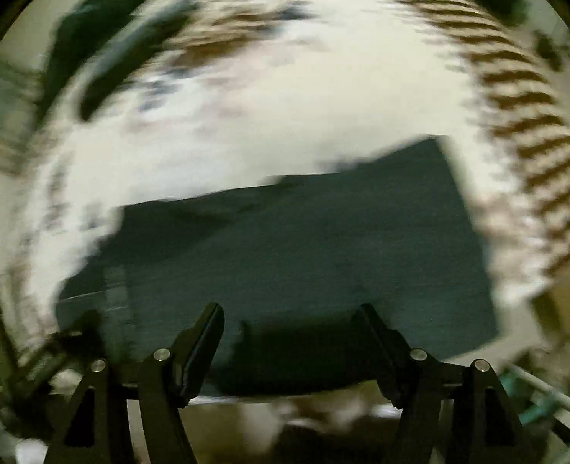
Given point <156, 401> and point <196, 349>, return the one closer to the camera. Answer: point <156, 401>
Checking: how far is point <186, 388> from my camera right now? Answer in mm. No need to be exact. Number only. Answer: 63
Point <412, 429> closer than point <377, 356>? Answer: yes
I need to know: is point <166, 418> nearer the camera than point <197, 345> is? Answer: yes
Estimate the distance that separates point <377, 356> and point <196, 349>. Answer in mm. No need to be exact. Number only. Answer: 73
